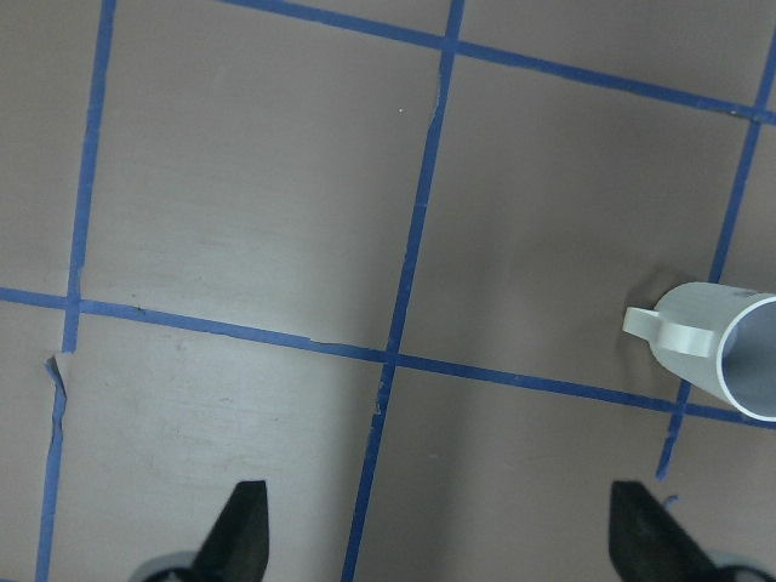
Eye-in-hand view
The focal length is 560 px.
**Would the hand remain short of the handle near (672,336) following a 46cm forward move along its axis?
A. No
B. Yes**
A

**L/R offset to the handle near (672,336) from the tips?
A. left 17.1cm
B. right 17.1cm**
B

